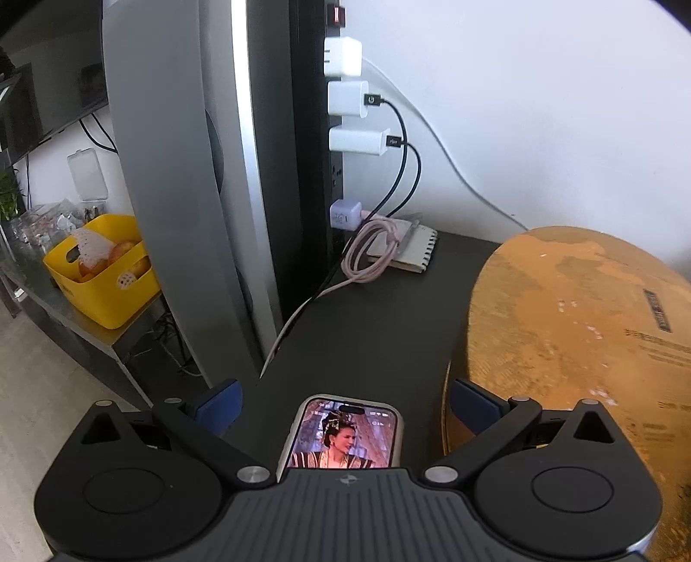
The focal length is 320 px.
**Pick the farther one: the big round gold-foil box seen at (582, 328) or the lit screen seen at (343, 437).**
the lit screen

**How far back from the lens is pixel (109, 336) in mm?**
433 mm

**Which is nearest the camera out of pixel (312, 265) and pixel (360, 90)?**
pixel (360, 90)

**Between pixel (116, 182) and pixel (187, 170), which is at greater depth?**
pixel (116, 182)

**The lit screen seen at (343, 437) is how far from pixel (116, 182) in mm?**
871 mm

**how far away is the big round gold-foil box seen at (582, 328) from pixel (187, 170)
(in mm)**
396 mm

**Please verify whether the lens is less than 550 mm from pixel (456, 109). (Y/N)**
Y

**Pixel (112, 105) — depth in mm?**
270 mm

